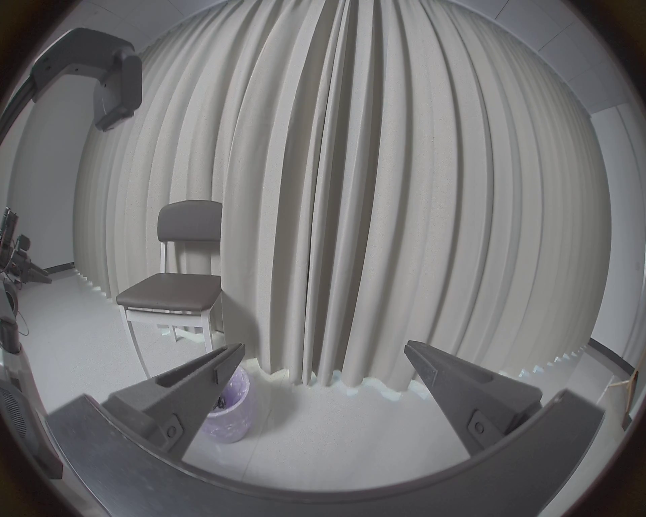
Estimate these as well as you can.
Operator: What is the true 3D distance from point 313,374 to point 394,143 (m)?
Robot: 1.070 m.
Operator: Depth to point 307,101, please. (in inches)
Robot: 21.3 in.
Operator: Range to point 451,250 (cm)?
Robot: 54.4 cm.
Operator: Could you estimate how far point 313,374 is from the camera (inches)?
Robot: 30.6 in.
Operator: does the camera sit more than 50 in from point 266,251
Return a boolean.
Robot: False
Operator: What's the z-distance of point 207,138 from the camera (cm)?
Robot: 69.7 cm.
